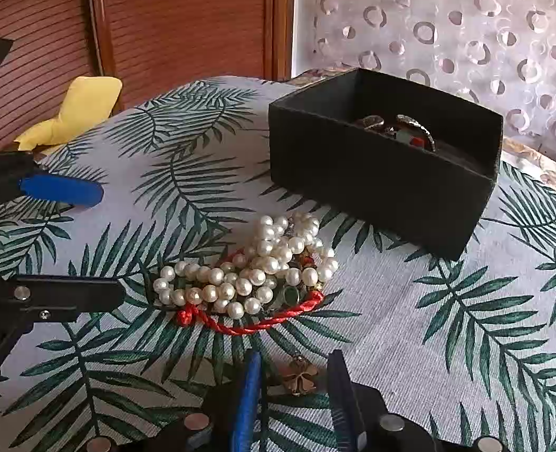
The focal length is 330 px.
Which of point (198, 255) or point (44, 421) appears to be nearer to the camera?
point (44, 421)

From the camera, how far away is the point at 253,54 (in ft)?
3.826

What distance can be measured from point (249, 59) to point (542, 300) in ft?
4.168

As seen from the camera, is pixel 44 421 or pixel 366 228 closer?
pixel 44 421

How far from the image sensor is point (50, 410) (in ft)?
0.338

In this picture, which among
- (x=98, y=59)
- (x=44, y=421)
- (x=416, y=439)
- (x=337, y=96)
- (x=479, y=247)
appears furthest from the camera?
(x=98, y=59)

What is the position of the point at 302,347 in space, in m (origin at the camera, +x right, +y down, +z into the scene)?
(0.010, 0.050, 0.129)

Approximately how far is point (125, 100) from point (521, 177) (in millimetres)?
945

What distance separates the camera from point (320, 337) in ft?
0.433

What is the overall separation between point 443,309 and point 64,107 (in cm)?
63.7

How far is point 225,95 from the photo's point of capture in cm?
36.0

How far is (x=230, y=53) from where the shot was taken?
1076mm

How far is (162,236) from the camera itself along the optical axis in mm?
183

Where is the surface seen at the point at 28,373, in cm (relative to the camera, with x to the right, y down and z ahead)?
(-12.9, 6.7, 11.6)

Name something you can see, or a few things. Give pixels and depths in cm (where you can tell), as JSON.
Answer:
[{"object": "red cord", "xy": [264, 325]}, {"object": "bed", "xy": [532, 346], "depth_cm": 11.8}]

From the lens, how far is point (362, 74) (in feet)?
0.818

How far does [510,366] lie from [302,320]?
103 mm

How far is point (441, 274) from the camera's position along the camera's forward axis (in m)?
0.155
